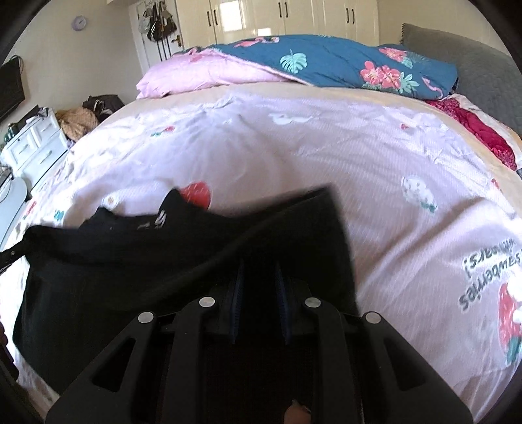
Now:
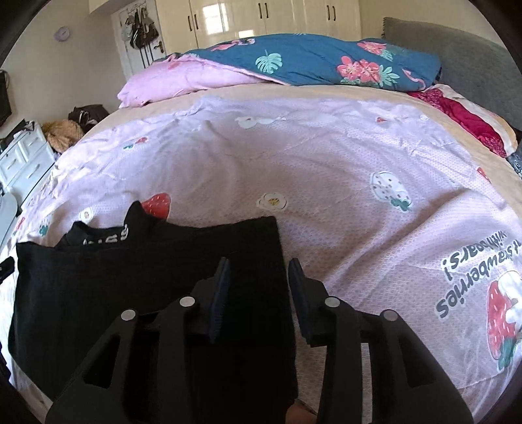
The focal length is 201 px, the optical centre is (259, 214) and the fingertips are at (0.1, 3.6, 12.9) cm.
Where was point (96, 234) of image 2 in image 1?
[124, 221]
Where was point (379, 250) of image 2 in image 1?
[414, 247]
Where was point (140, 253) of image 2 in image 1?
[175, 241]
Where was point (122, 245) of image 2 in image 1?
[156, 233]
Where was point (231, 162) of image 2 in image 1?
[271, 156]
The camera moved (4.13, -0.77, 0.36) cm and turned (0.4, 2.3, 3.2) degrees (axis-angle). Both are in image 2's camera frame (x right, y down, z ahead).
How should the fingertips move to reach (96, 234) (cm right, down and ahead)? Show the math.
Same point in image 1: (124, 221)
Lens distortion: too large to triangulate
Depth by eye ≈ 20.5 cm
Right of the camera ≈ -22.1 cm
Down from the camera ≈ 2.7 cm
From the fingertips = (right, down, depth) − fingertips = (-22.1, 2.7, 20.5) − (0.1, 3.6, 12.9) = (-22.2, -0.9, 7.6) cm
Between the fingers? no
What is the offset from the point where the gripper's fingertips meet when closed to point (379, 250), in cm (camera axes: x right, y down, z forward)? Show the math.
Same point in image 1: (414, 247)
Lens distortion: too large to triangulate
Depth by eye ≈ 15.5 cm
Right of the camera ≈ 10.8 cm
Down from the camera ≈ 3.3 cm
From the fingertips = (right, down, depth) − fingertips = (10.8, 3.3, 15.5) − (0.1, 3.6, 12.9) = (10.7, -0.3, 2.6) cm
Between the fingers? no
